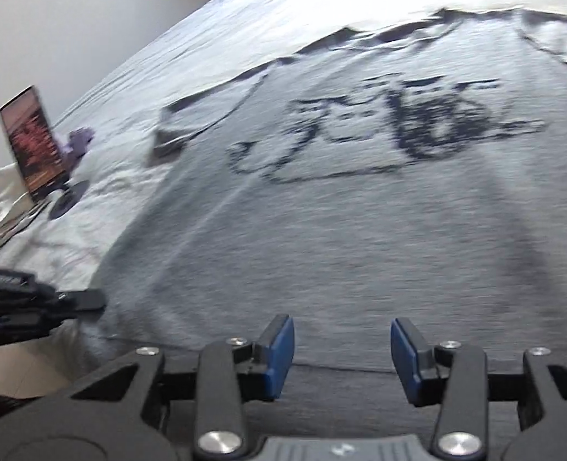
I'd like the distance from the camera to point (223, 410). 6.7 centimeters
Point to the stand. (69, 201)
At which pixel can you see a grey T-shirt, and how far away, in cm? (393, 192), 28.8 centimeters
